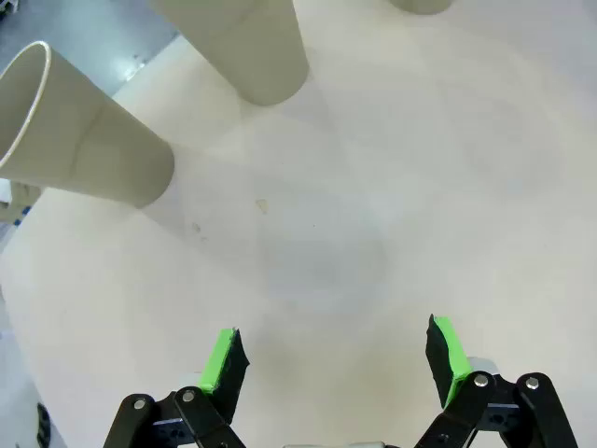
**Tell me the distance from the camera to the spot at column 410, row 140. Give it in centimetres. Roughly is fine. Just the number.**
24

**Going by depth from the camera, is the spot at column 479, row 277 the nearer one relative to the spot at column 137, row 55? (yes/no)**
yes

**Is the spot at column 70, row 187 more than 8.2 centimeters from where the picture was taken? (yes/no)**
yes

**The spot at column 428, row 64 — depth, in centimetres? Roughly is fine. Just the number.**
25

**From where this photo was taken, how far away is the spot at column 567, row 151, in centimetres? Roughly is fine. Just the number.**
21

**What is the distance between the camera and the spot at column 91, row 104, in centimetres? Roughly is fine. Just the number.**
17

